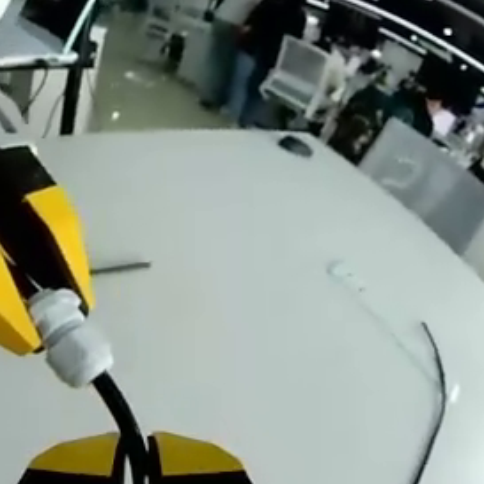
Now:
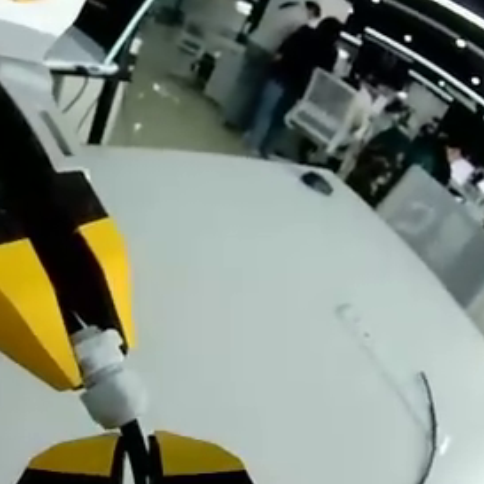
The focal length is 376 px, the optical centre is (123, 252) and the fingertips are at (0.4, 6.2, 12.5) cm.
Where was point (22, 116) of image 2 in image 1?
out of view
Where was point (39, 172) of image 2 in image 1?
out of view
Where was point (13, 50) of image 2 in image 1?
out of view
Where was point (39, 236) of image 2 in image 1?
out of view
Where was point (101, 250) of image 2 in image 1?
[50, 215]
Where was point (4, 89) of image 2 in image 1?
out of view
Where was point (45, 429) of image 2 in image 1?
[47, 430]
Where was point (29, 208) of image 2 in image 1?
out of view
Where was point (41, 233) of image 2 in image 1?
out of view
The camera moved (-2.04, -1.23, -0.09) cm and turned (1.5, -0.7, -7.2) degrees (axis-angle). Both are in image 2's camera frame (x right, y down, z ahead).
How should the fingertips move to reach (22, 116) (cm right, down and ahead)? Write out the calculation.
Same point in image 1: out of view, so can't triangulate
Depth ≈ 13.6 cm
Right of the camera ≈ -3.9 cm
Down from the camera ≈ -5.3 cm
Offset = (right, down, depth) - fingertips = (-3.9, -5.3, 13.6) - (0.4, 6.2, 12.5) = (-4.3, -11.5, 1.1) cm
Would the fingertips close on that exact spot? no
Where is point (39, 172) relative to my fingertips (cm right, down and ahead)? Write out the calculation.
Same point in image 1: out of view, so can't triangulate
Depth ≈ 13.3 cm
Right of the camera = (x - centre x) * depth / focal length = (39 - 123) * 13.3 / 376 = -3.0 cm
Down from the camera = (y - centre y) * depth / focal length = (172 - 252) * 13.3 / 376 = -2.8 cm
Offset = (right, down, depth) - fingertips = (-3.0, -2.8, 13.3) - (0.4, 6.2, 12.5) = (-3.4, -9.0, 0.8) cm
Would the fingertips close on that exact spot? no
